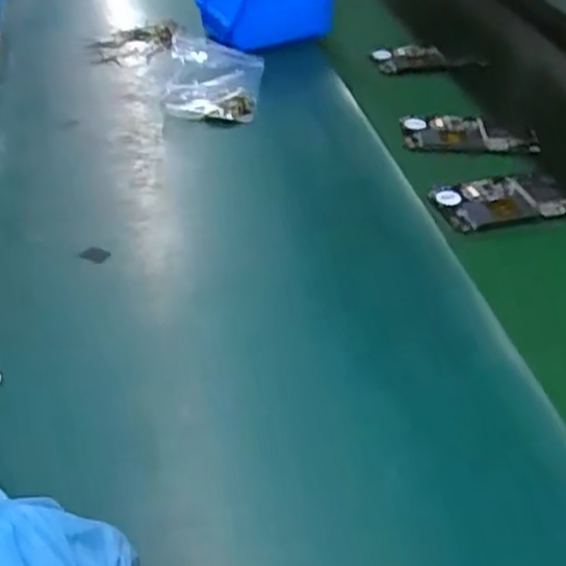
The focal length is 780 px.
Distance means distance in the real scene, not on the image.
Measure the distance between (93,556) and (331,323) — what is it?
0.781 feet

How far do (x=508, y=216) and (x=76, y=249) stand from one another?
0.336 metres

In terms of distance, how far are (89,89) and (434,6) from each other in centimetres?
50.5

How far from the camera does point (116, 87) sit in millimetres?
785

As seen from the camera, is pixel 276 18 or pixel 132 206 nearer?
pixel 132 206

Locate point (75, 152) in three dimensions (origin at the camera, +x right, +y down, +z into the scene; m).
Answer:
(-0.185, -0.116, 0.690)

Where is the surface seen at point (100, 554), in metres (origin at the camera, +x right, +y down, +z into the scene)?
(-0.072, 0.107, 0.302)

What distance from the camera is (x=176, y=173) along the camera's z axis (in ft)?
2.153

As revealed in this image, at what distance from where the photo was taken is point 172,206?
2.036ft

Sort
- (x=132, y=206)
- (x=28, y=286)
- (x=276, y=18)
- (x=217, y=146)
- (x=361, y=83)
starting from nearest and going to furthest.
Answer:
(x=28, y=286) → (x=132, y=206) → (x=217, y=146) → (x=361, y=83) → (x=276, y=18)

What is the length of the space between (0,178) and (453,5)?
67.0 centimetres

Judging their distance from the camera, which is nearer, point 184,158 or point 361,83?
point 184,158

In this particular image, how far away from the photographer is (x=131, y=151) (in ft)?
2.260

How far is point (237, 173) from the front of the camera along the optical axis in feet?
2.156

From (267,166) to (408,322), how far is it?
0.237 meters

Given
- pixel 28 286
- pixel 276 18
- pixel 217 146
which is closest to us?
pixel 28 286

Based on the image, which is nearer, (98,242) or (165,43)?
(98,242)

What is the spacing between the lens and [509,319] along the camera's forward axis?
0.542 m

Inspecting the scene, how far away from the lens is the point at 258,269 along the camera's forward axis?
541mm

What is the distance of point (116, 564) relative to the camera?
11.98 inches

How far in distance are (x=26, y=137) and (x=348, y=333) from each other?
15.71 inches

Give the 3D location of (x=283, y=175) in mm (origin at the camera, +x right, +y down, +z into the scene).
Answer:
(0, -89, 643)

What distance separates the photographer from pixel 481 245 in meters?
0.598
